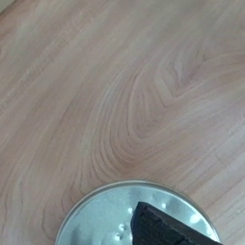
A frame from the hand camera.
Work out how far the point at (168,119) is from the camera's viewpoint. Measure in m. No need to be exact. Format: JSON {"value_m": 0.27}
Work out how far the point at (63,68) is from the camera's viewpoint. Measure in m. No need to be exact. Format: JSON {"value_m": 0.27}
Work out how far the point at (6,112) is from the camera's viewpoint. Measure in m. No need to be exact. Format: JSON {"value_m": 0.27}
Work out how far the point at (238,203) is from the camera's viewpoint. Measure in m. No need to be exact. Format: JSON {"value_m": 0.27}
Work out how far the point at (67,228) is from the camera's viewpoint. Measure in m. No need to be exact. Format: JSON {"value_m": 0.26}
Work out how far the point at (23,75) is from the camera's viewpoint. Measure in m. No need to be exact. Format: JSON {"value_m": 0.27}
